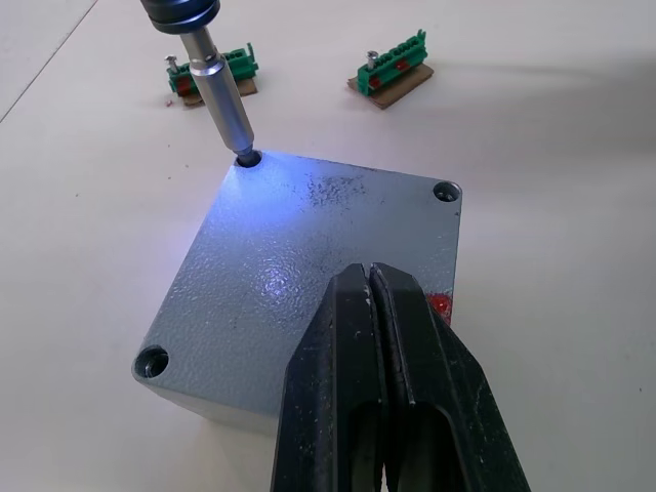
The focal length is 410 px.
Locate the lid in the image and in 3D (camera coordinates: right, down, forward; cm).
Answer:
(298, 278), at (-0.8, 0.9, 10.7)

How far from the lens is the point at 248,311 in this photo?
0.335 ft

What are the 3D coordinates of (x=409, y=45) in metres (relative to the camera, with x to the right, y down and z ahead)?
(0.043, -0.107, 0.215)

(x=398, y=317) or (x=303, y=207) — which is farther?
(x=303, y=207)

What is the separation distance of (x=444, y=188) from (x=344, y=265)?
0.043 meters

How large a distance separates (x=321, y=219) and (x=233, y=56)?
5.75 inches

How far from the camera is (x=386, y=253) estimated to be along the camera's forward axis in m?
0.110

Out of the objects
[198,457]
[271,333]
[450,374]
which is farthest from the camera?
[198,457]

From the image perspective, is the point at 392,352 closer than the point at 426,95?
Yes

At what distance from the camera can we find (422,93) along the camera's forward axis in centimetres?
23.2

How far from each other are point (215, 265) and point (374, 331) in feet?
0.185

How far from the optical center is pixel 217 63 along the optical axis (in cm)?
11.1

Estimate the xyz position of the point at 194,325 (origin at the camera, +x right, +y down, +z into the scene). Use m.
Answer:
(-0.033, 0.020, 0.099)

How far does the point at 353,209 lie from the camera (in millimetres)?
118

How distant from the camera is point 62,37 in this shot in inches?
10.53

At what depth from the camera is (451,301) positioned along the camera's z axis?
10.0 cm

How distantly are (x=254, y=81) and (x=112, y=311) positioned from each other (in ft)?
0.495

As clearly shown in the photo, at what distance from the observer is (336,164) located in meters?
0.128
